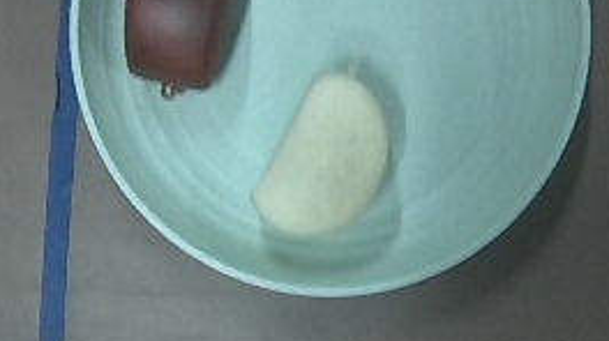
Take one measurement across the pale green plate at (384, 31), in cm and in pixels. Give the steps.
True size ≈ 19.9 cm
Edges: (72, 31), (589, 31)
Apparent size = 589 - 72 = 517 px
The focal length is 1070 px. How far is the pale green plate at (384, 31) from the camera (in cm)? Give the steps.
Depth = focal length · true size / apparent size = 1070 · 19.9 / 517 = 41.2 cm
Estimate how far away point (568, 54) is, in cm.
41.3
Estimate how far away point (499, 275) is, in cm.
43.6
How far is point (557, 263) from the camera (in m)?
0.435
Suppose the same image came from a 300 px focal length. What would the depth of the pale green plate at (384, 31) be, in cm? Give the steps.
Depth = focal length · true size / apparent size = 300 · 19.9 / 517 = 11.5 cm
